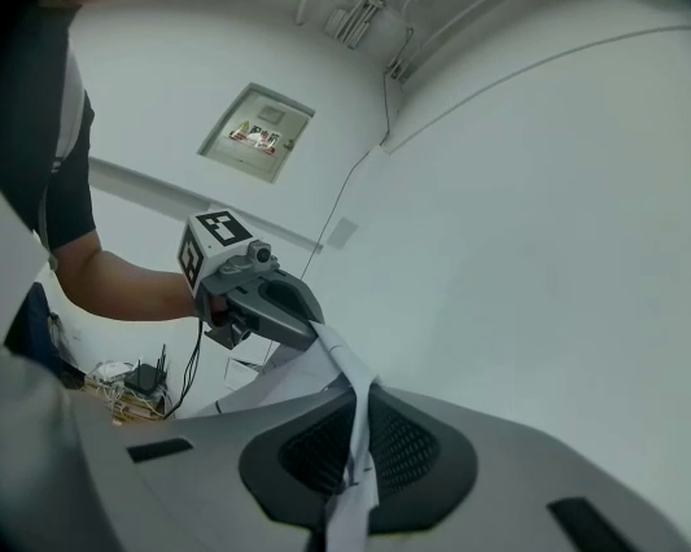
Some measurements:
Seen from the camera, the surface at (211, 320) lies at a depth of 7.4 inches.
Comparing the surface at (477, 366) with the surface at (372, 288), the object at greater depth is the surface at (372, 288).
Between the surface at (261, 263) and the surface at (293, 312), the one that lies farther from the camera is the surface at (261, 263).
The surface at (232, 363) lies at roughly 40.6 inches from the camera.
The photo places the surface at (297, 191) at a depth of 41.5 inches.
